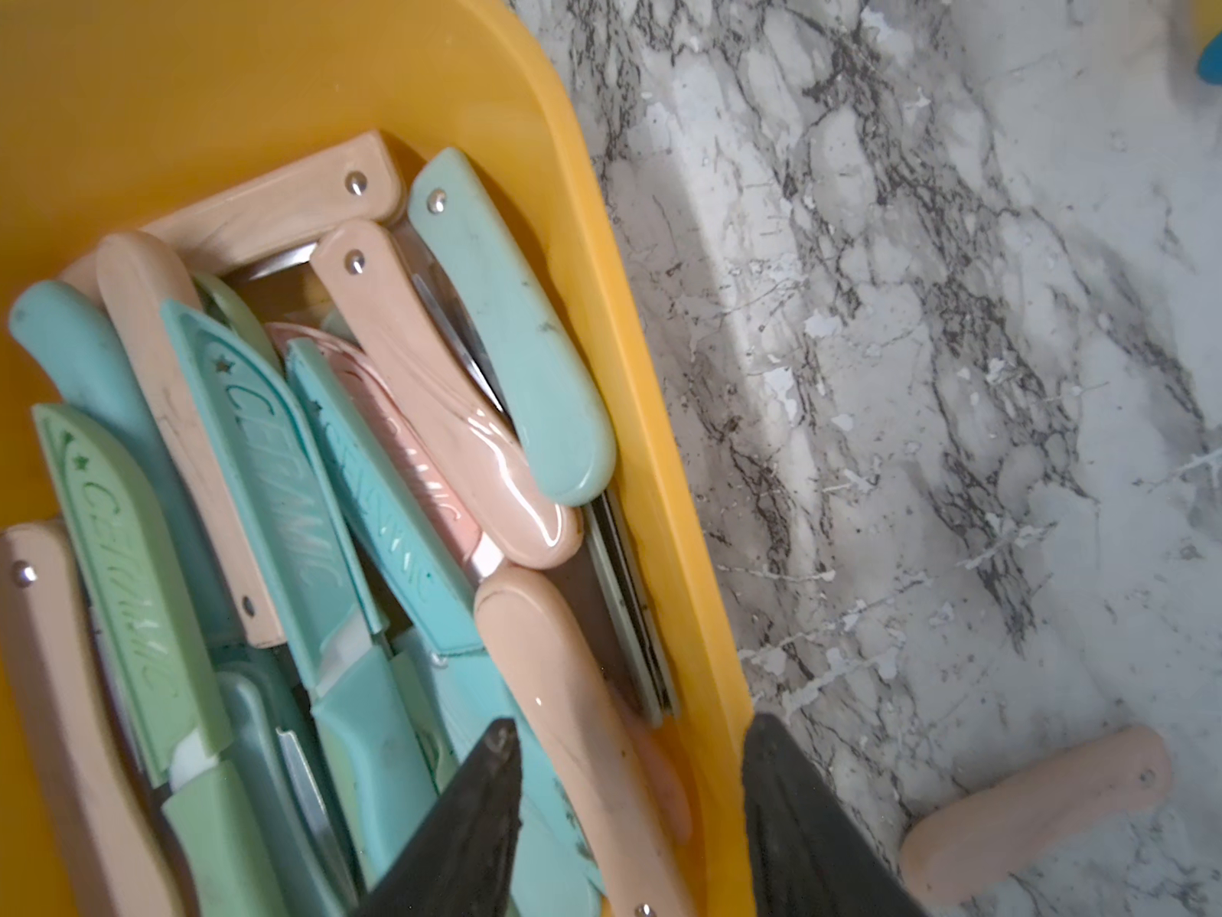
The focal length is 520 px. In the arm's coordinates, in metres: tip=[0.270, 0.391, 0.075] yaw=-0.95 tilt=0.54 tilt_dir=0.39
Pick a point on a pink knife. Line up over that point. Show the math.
Pink knife: pixel (555, 675)
Where the gripper would land: (603, 685)
Error right in the picture ≈ -0.012 m
Error up in the picture ≈ 0.002 m
Picture right, in the arm's axes = (cos(yaw), sin(yaw)) = (cos(-0.95), sin(-0.95)) = (0.582, -0.813)
Picture up, in the arm's axes = (-sin(yaw), cos(yaw)) = (0.813, 0.582)
Move = error right × picture right + error up × picture up = -0.012 × (0.582, -0.813) + 0.002 × (0.813, 0.582) = (-0.005, 0.011) m
New position = tip + move = (0.270, 0.391) + (-0.005, 0.011) = (0.265, 0.402) m
Distance to move = √((-0.005)² + 0.011²) = 0.012 m
Already lined up (within 0.02 m)? 0.012 < 0.02, so yes
